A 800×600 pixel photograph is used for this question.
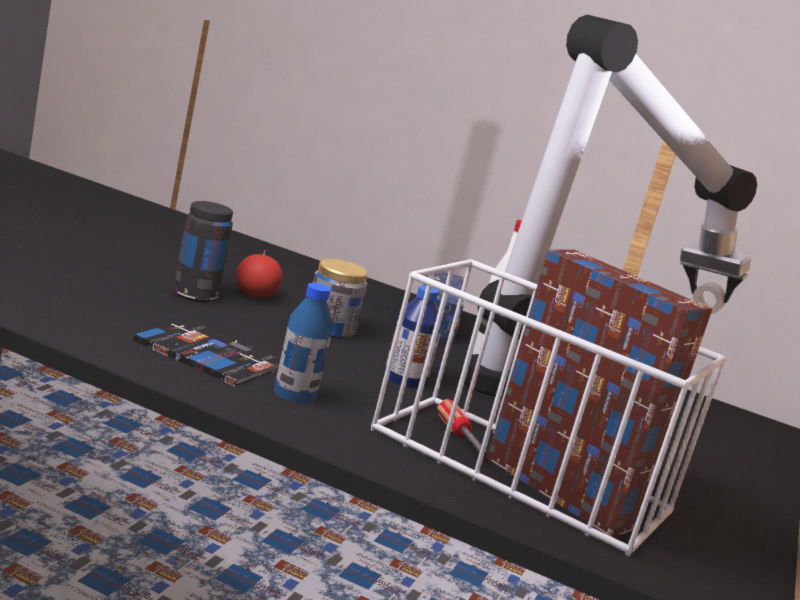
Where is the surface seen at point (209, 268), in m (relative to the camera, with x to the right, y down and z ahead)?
(-0.295, -0.049, 1.631)

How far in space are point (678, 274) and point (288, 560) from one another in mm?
2408

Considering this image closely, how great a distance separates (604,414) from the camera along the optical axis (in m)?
1.22

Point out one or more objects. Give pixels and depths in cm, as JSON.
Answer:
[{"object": "jar", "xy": [343, 294], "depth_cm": 161.4}, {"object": "bottle", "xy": [305, 347], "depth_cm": 134.8}]

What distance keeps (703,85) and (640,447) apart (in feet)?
11.15

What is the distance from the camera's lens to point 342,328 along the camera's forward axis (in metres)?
1.63

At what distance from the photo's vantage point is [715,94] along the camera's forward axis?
427.7cm

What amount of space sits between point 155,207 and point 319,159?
2.53m

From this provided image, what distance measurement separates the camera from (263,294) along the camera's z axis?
1.72 meters

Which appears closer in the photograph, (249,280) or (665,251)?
(249,280)

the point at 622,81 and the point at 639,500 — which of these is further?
the point at 622,81

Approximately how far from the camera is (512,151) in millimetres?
4470

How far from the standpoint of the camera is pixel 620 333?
119.8 centimetres

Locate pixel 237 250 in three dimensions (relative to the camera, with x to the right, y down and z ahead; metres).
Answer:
(-0.305, -0.093, 1.977)

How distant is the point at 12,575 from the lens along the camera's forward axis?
2416 millimetres

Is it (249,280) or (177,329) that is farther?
(249,280)

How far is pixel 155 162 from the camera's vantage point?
15.578ft

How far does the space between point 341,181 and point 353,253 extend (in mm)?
325
